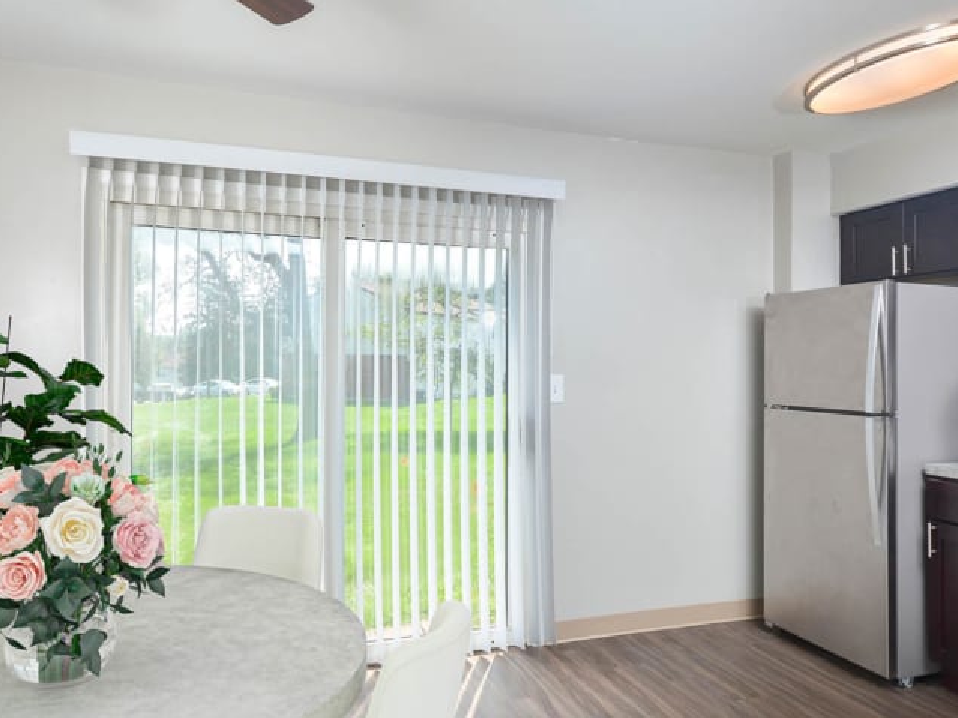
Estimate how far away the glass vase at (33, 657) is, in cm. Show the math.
Endpoints: (4, 665), (116, 637)
Actual size ≈ 20.1 cm
Size in the image = √((116 - 4)² + (665 - 637)²) = 115 px
Focal length ≈ 780 px
Depth = focal length · actual size / size in the image = 780 · 20.1 / 115 = 136.3 cm
